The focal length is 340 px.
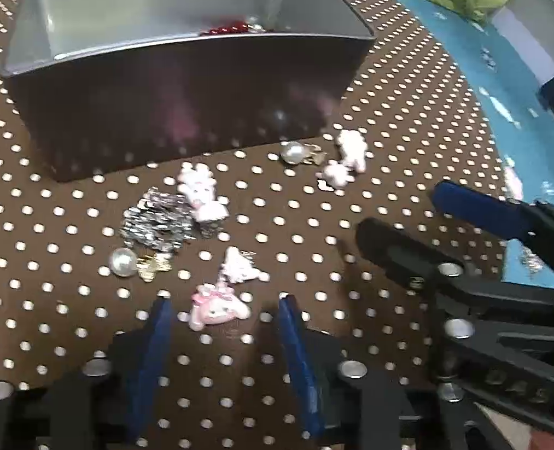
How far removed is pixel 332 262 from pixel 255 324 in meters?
0.046

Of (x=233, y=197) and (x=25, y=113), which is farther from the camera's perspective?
(x=233, y=197)

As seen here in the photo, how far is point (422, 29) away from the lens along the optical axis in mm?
289

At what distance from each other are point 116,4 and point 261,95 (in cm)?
10.8

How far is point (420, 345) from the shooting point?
151 millimetres

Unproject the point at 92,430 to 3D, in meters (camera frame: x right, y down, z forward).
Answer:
(-0.034, 0.041, 0.050)

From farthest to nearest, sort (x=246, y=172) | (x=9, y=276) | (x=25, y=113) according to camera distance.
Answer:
1. (x=246, y=172)
2. (x=9, y=276)
3. (x=25, y=113)

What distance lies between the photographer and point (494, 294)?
91 mm

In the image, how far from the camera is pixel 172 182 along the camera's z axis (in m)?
0.147

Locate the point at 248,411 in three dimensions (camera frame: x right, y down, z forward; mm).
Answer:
(-9, 74, 119)

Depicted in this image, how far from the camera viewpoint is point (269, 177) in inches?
6.39

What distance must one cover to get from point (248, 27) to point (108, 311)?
0.190 meters

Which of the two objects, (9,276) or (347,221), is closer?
(9,276)

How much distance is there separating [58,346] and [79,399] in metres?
0.066

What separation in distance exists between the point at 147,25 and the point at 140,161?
0.098m

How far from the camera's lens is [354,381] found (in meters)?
0.072

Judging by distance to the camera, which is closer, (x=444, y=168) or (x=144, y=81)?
(x=144, y=81)

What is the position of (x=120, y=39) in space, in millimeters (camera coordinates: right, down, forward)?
(-92, -115, 169)

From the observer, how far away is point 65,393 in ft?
0.189

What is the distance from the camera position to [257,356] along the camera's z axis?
0.129 meters

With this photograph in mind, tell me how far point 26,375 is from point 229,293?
9.2cm

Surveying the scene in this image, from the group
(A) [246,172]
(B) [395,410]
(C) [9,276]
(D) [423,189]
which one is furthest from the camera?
(D) [423,189]

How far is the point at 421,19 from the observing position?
944mm
